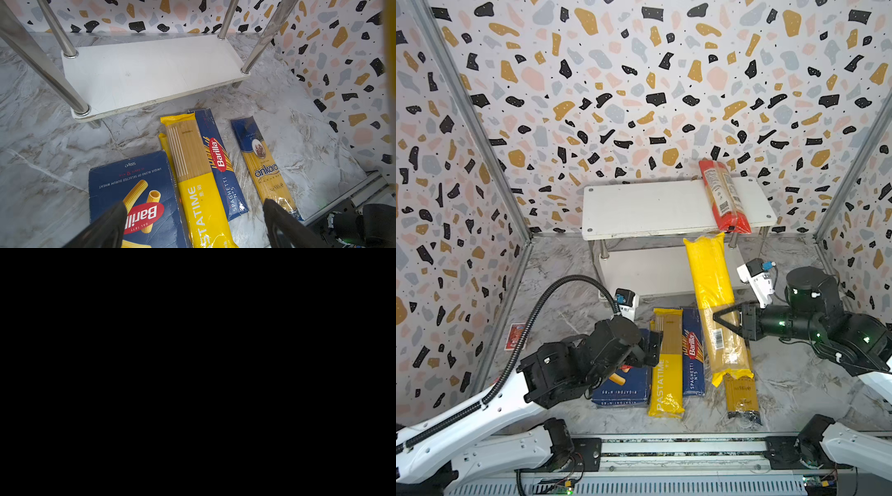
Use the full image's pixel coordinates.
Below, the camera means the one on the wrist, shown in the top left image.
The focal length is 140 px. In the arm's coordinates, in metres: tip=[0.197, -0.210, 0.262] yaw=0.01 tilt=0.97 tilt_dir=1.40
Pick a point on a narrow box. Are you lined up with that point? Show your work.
Narrow box: at (221, 163)
Where the gripper would land, going straight down: (171, 206)
Offset right in the image ~ 0.115 m
Offset up in the image ~ 0.085 m
Image right, in the arm's axes = (cos(yaw), sin(yaw)) = (cos(0.01), sin(0.01)) = (1.000, 0.010)
Image up, in the arm's axes = (-sin(yaw), cos(yaw)) = (-0.010, 1.000)
Move = offset right * image right + offset up * image up = 0.115 * (1.000, 0.010) + 0.085 * (-0.010, 1.000) = (0.114, 0.086) m
Target = tip + move = (0.197, -0.210) + (0.114, 0.086) = (0.311, -0.124) m
Length of the move = sqrt(0.114**2 + 0.086**2) = 0.143 m
Lined up (within 0.02 m)? 0.143 >= 0.02, so no
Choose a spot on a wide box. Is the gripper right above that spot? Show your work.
Wide box: at (137, 184)
Where the gripper would land, going straight down: (171, 206)
Offset right in the image ~ -0.064 m
Offset up in the image ~ 0.035 m
Image right, in the arm's axes = (cos(yaw), sin(yaw)) = (cos(0.01), sin(0.01)) = (1.000, 0.010)
Image up, in the arm's axes = (-sin(yaw), cos(yaw)) = (-0.010, 1.000)
Move = offset right * image right + offset up * image up = -0.064 * (1.000, 0.010) + 0.035 * (-0.010, 1.000) = (-0.064, 0.034) m
Target = tip + move = (0.197, -0.210) + (-0.064, 0.034) = (0.133, -0.176) m
Length of the move = sqrt((-0.064)**2 + 0.034**2) = 0.072 m
Lined up (within 0.02 m)? 0.072 >= 0.02, so no
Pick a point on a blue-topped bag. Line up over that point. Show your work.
Blue-topped bag: at (265, 167)
Where the gripper would land, going straight down: (171, 206)
Offset right in the image ~ 0.248 m
Offset up in the image ~ 0.085 m
Image right, in the arm's axes = (cos(yaw), sin(yaw)) = (cos(0.01), sin(0.01)) = (1.000, 0.010)
Image up, in the arm's axes = (-sin(yaw), cos(yaw)) = (-0.010, 1.000)
Move = offset right * image right + offset up * image up = 0.248 * (1.000, 0.010) + 0.085 * (-0.010, 1.000) = (0.247, 0.087) m
Target = tip + move = (0.197, -0.210) + (0.247, 0.087) = (0.444, -0.123) m
Length of the move = sqrt(0.247**2 + 0.087**2) = 0.262 m
Already lined up (within 0.02 m)? 0.262 >= 0.02, so no
